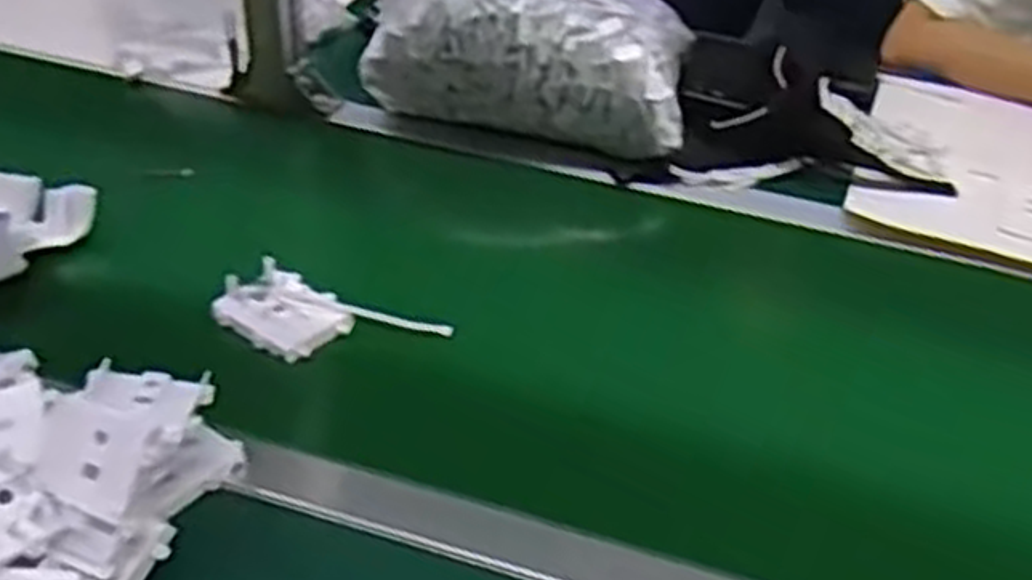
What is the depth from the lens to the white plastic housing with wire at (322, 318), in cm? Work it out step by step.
Edge pixels: (261, 263), (452, 336)
True size parallel to the image plane: about 14.8 cm
Apparent size = sqrt((452 - 261)^2 + (336 - 263)^2) = 204 px
Focal length: about 1160 px
Distance from the camera = focal length * true size / apparent size = 1160 * 14.8 / 204 = 84.2 cm
